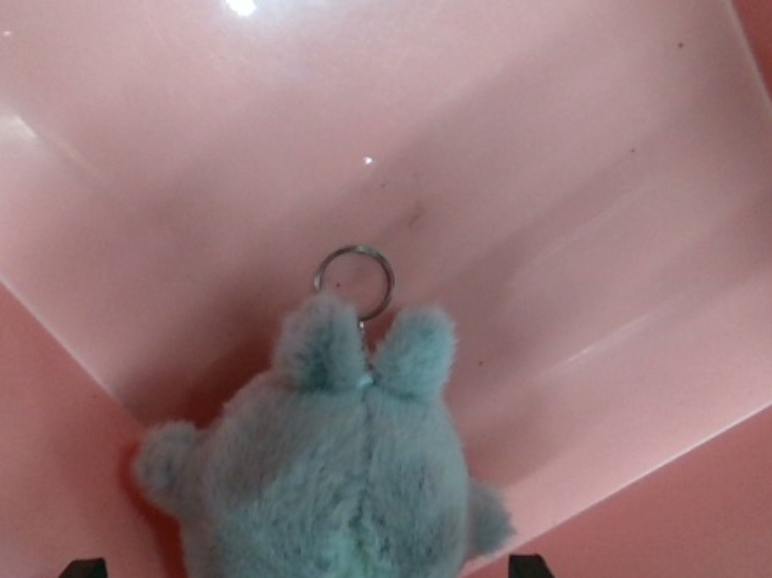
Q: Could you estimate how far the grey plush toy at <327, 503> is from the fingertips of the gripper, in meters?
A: 0.016
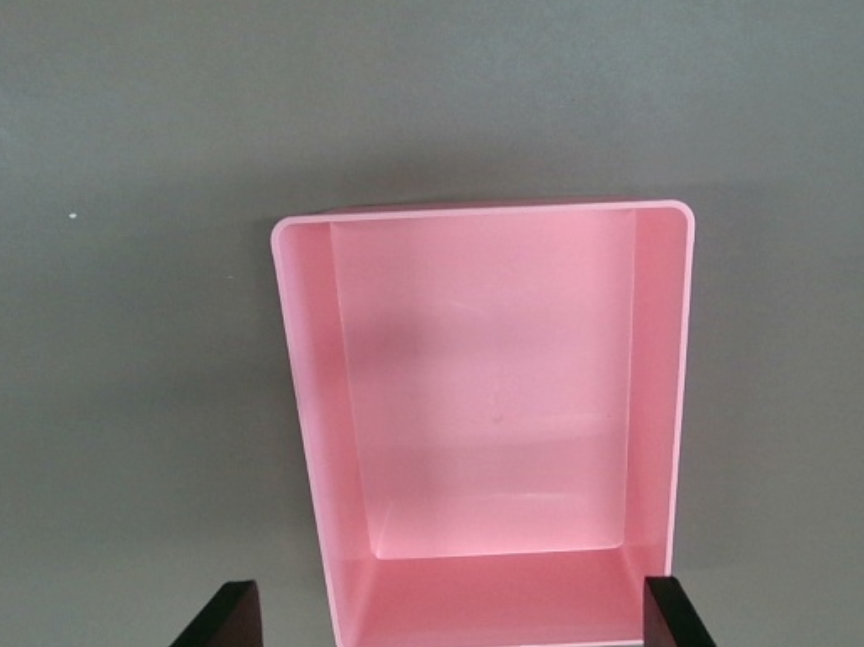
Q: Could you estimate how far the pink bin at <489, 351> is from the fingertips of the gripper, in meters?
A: 0.339
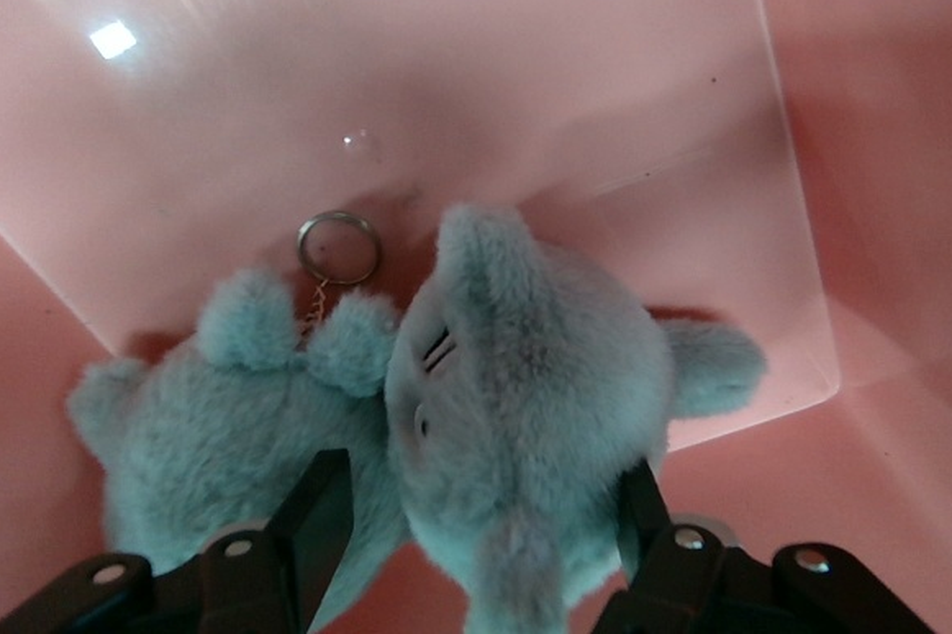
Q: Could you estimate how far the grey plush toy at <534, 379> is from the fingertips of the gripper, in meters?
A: 0.046
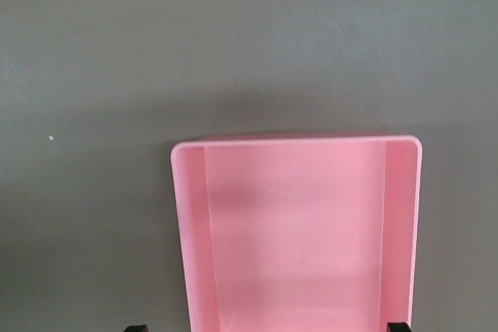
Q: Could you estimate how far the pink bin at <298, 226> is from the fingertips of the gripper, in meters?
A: 0.347
